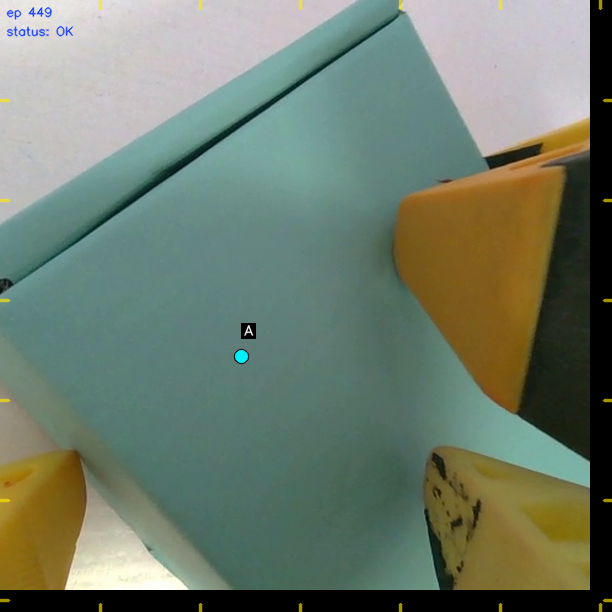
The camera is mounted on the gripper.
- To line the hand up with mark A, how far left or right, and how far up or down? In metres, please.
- left by 0.003 m; up by 0.027 m
